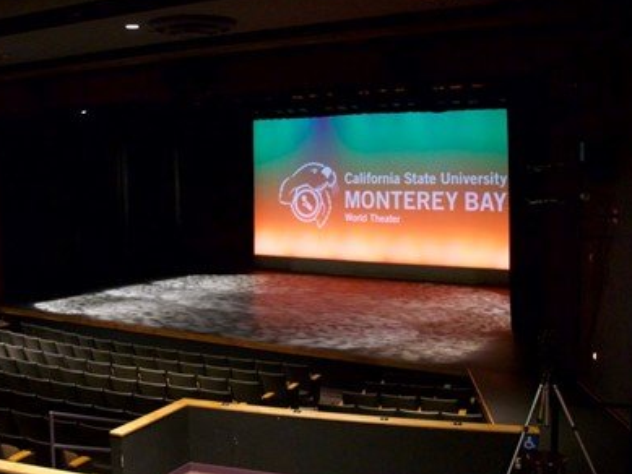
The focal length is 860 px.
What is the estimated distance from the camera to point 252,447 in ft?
17.0

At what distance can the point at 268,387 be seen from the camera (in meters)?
8.13

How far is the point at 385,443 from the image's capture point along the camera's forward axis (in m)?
5.00

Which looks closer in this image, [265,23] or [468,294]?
[265,23]

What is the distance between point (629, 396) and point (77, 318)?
8.59 meters

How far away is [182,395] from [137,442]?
2.70m

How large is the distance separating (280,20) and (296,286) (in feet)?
24.2

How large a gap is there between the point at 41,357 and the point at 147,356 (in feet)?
4.44

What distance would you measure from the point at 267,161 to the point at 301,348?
22.9ft

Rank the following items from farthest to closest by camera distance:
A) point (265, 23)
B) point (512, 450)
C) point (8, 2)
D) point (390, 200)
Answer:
point (390, 200) > point (265, 23) > point (8, 2) > point (512, 450)

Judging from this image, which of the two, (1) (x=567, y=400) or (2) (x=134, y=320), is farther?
(2) (x=134, y=320)

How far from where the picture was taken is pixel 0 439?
5.58 m

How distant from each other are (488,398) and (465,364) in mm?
1494

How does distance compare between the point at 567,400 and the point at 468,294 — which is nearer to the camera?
the point at 567,400

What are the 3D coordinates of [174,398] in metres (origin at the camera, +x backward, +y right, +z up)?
(-7.47, -1.24, -1.41)

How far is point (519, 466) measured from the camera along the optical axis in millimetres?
4817

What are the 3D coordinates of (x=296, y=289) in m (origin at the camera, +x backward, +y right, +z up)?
(-15.46, -0.35, -0.95)

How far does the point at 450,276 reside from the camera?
1551 cm

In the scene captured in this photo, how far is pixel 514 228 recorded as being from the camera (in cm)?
1174

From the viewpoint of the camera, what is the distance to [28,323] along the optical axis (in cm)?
1386

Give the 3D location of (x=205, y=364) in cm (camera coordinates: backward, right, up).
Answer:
(-960, -124, -143)

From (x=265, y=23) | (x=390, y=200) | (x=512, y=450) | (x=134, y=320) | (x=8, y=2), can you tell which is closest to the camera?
(x=512, y=450)

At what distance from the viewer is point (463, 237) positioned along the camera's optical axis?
15.2 m
